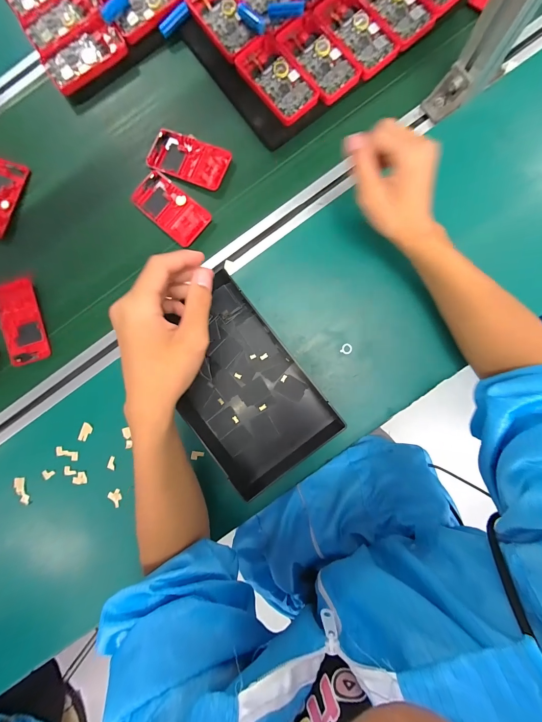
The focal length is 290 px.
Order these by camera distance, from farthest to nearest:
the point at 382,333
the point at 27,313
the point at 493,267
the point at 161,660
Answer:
the point at 493,267
the point at 27,313
the point at 382,333
the point at 161,660

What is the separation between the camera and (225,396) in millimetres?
405

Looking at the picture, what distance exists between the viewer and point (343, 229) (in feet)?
1.320

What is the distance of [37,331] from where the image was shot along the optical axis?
0.434 m

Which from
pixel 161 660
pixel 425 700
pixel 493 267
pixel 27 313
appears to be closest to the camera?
pixel 425 700

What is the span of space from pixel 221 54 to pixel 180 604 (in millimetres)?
700

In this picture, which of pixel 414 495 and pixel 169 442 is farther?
pixel 414 495

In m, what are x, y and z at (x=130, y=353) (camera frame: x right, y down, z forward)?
(-0.120, -0.006, 0.245)

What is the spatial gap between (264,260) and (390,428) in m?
0.457

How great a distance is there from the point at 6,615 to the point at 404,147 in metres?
0.977

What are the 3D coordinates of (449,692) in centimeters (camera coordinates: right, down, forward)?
(8.4, 15.6, 13.4)

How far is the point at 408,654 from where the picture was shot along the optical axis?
175mm

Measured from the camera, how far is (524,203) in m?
0.481

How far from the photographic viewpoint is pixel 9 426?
42.2 cm

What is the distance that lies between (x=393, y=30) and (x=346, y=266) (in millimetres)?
337

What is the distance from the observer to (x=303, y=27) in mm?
409

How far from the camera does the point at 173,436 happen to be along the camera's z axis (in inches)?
11.14

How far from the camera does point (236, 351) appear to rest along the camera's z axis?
0.401m

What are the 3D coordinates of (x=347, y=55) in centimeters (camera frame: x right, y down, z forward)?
(10.8, -42.8, 40.1)

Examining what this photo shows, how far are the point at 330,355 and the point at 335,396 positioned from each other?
0.059 m

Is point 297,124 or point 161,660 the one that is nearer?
point 161,660

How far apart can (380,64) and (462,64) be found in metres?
0.105

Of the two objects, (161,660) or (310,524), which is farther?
(310,524)
